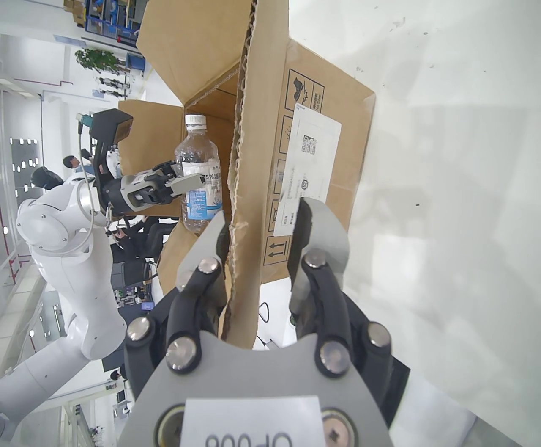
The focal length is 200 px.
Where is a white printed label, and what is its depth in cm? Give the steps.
Pixel: (203, 202)
Edges: (189, 191), (221, 188)
Size in the image = sqrt((221 - 189)^2 + (191 - 188)^2) = 32 px
Actual size ≈ 5.0 cm
Depth = focal length * actual size / size in the image = 200 * 5.0 / 32 = 31.2 cm
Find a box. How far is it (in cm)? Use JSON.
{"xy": [260, 75], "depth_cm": 10.3}
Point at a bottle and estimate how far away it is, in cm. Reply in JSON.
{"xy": [196, 155], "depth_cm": 30.2}
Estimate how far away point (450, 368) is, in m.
0.19
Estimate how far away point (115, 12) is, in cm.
338.8
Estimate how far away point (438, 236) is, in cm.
20.3
